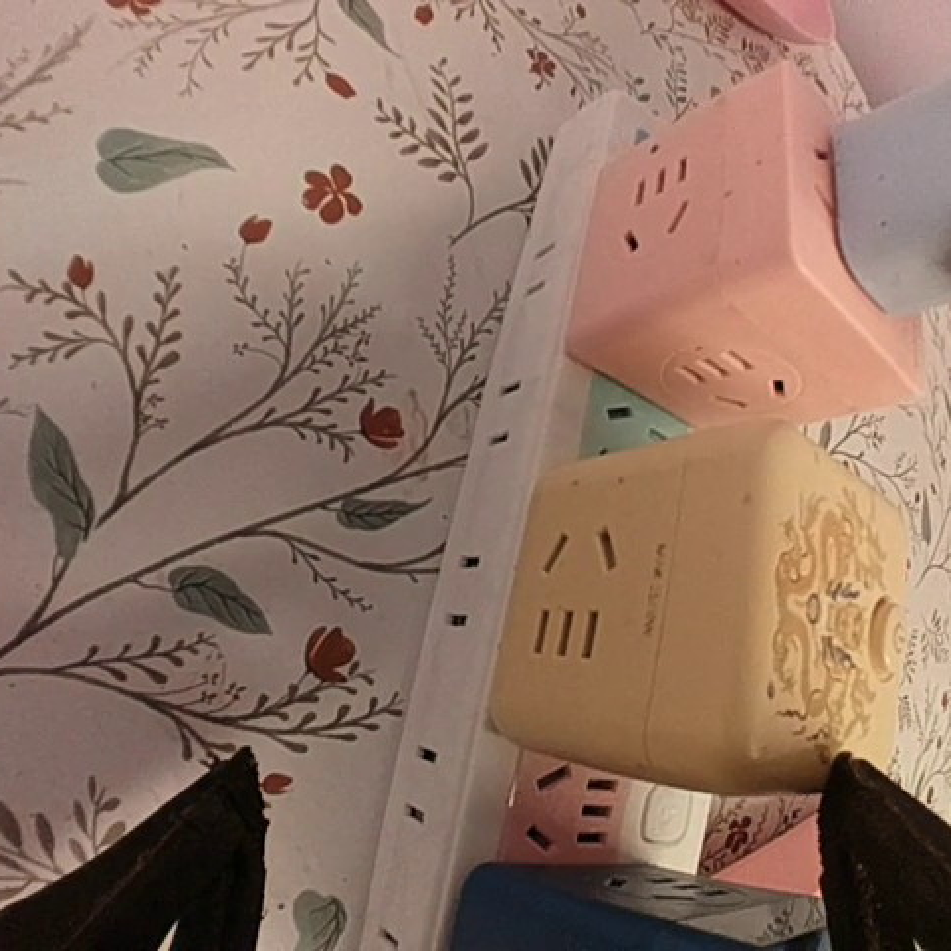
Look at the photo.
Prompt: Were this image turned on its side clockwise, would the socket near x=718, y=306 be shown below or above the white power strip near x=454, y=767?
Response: Below

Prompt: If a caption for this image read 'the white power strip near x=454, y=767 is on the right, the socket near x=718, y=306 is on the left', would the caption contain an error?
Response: Yes

